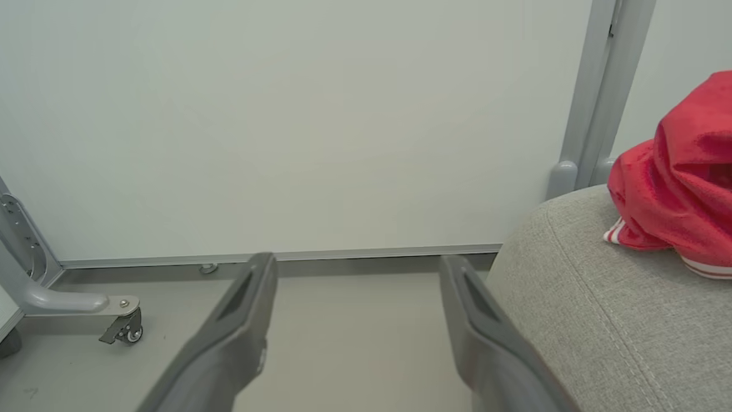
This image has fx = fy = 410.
1. How much distance separates the camera from the spot at pixel <32, 3>? A rough figure will do. Spell it out.
fifty-four centimetres
2. How much distance separates the camera from the spot at pixel <483, 230>? A rough figure will do. Spell it out.
seventy-four centimetres
3. How much distance separates the camera from the spot at pixel <43, 166>? A rough figure will do. Spell it out.
sixty-eight centimetres
4. How much distance separates the camera from the spot at pixel <653, 199>? A rough figure will do. Spell it out.
twenty-eight centimetres
